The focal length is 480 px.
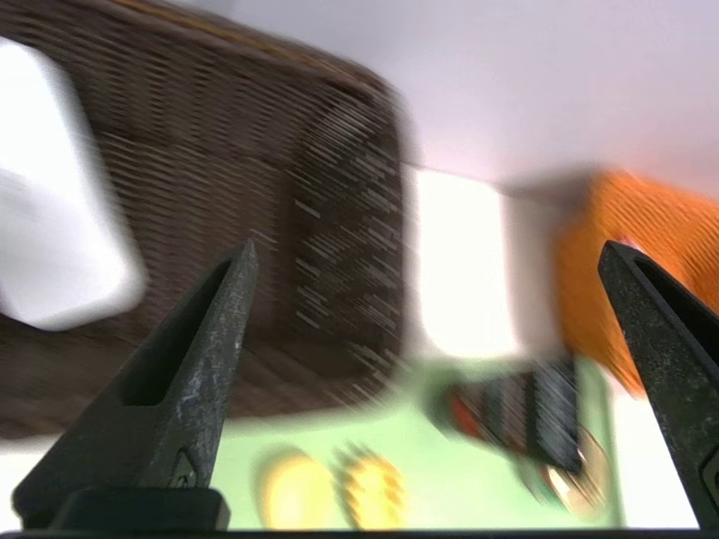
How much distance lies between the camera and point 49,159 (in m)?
0.236

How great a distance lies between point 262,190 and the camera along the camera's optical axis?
346 mm

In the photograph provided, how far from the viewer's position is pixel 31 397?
205 millimetres

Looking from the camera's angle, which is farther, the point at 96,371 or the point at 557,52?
the point at 557,52

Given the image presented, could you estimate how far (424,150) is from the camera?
15.37 inches

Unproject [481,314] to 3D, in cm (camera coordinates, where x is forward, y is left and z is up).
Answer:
(42.7, -11.0, -4.0)

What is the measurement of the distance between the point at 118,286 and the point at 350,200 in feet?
0.462

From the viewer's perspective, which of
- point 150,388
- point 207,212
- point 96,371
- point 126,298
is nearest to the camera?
point 150,388

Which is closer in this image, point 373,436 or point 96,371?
point 96,371

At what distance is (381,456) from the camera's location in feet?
1.159

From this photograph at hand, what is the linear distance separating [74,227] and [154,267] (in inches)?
2.68

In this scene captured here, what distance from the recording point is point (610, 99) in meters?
0.313

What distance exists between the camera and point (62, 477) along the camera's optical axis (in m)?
0.065

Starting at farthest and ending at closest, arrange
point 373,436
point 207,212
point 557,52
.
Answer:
point 373,436 > point 207,212 > point 557,52

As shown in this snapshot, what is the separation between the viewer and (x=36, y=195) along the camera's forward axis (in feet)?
0.775

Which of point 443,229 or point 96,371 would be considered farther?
point 443,229

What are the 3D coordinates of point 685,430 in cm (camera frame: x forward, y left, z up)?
(8.4, -5.9, -2.9)

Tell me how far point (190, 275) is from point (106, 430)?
254mm

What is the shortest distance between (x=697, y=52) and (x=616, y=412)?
0.348 metres

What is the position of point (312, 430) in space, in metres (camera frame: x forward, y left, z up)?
(0.334, 0.031, -0.111)

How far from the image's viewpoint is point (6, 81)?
0.749ft

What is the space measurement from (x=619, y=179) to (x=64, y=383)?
16.94 inches

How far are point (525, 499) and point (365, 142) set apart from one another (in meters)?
0.324
